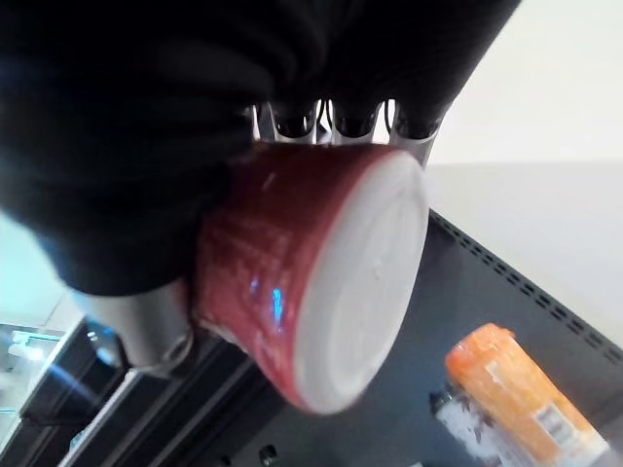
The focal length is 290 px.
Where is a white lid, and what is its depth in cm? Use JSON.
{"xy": [362, 279], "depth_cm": 7.0}
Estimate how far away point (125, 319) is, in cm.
6.7
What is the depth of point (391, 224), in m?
0.076
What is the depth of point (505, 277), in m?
0.417
